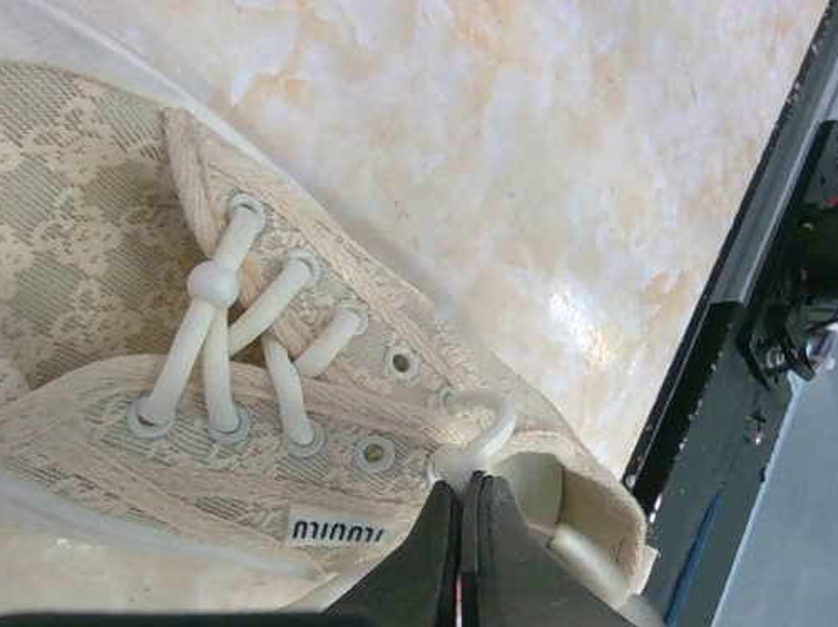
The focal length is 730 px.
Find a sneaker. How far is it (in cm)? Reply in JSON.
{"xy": [124, 360], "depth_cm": 13.7}
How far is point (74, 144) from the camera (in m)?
0.13
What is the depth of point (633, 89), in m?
0.34
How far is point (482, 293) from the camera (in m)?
0.28
